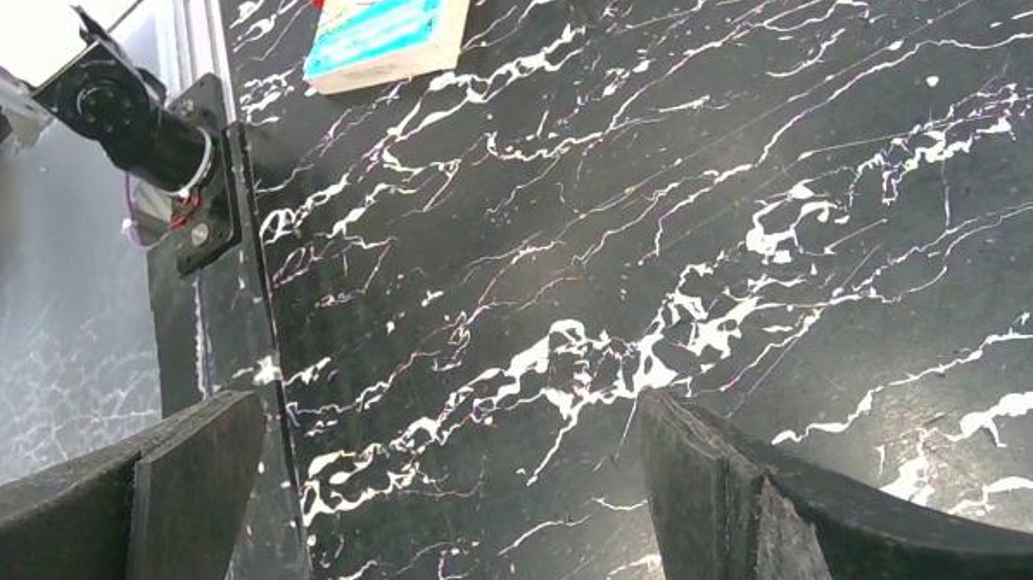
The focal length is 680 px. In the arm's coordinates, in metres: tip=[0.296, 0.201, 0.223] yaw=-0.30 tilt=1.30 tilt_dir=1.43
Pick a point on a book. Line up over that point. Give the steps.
Book: at (394, 16)
Going straight down, the gripper lands at: (680, 505)
Gap right in the picture ≈ -0.149 m
Gap up in the picture ≈ 0.343 m
Picture right, in the arm's axes = (cos(yaw), sin(yaw)) = (cos(-0.30), sin(-0.30)) = (0.955, -0.296)
Picture up, in the arm's axes = (-sin(yaw), cos(yaw)) = (0.296, 0.955)
Move = gap right * picture right + gap up * picture up = -0.149 * (0.955, -0.296) + 0.343 * (0.296, 0.955) = (-0.041, 0.372) m
Goal = tip + move = (0.296, 0.201) + (-0.041, 0.372) = (0.255, 0.573) m
Length of the move = sqrt((-0.041)^2 + 0.372^2) = 0.374 m
Already lined up (within 0.02 m)? 0.374 >= 0.02, so no
